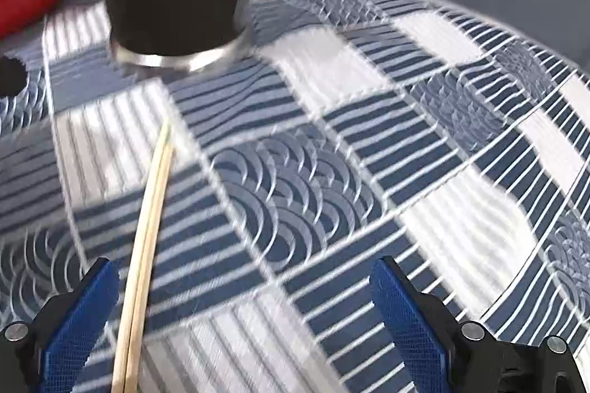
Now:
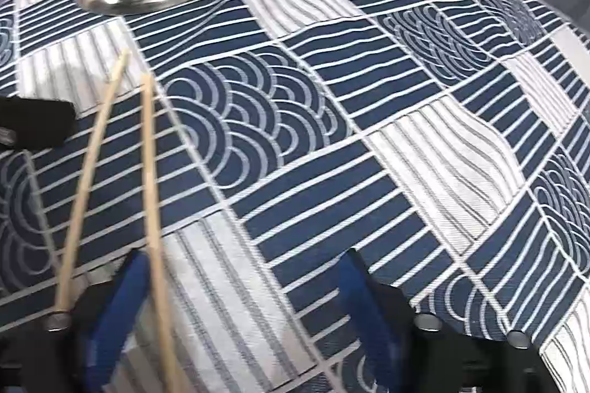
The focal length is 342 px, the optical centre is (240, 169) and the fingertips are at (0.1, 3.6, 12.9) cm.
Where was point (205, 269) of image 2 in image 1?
[258, 341]
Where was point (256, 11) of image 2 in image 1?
[293, 83]
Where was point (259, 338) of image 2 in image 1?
out of view
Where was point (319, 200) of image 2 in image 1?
[359, 277]
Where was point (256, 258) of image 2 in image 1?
[306, 333]
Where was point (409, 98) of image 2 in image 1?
[435, 173]
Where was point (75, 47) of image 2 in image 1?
[114, 113]
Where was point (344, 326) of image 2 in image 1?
[382, 386]
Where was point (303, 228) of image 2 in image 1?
[346, 303]
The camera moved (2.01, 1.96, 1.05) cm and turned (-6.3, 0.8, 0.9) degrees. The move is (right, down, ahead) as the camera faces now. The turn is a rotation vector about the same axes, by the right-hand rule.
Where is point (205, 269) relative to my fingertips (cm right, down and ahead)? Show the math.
In image 1: (258, 341)
Lens distortion: significant, but it mostly cancels in the depth
Without the rotation = (258, 341) rotated by (6.3, -0.8, -0.9) degrees = (255, 296)
Disparity in x = 255 - 205 = 50 px
Pixels from centre = 255 - 240 = 15 px
Depth = (focal length * move right - pixels from centre * move ahead) / disparity = (342 * 2.01 - 15 * 1.05) / 50 = (687.42 - 15.75) / 50 = 671.67 / 50 = 13.4 cm
Right of the camera = (x - centre x) * depth / focal length = (205 - 240) * 13.4 / 342 = -1.4 cm
Down from the camera = (y - centre y) * depth / focal length = (269 - 169) * 13.4 / 342 = 3.9 cm
Offset = (right, down, depth) - fingertips = (-1.4, 3.9, 13.4) - (0.1, 3.6, 12.9) = (-1.5, 0.3, 0.5) cm
Between the fingers? yes
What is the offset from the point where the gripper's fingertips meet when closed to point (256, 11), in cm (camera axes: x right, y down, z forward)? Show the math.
In image 1: (293, 83)
Lens distortion: significant, but it mostly cancels in the depth
Without the rotation = (293, 83) rotated by (6.3, -0.8, -0.9) degrees = (288, 41)
Disparity in x = 288 - 256 = 32 px
Pixels from centre = 288 - 240 = 48 px
Depth = (focal length * move right - pixels from centre * move ahead) / disparity = (342 * 2.01 - 48 * 1.05) / 32 = (687.42 - 50.4) / 32 = 637.02 / 32 = 19.9 cm
Right of the camera ≈ 1.0 cm
Down from the camera ≈ -10.0 cm
Offset = (right, down, depth) - fingertips = (1.0, -10.0, 19.9) - (0.1, 3.6, 12.9) = (0.9, -13.6, 7.0) cm
Between the fingers? no
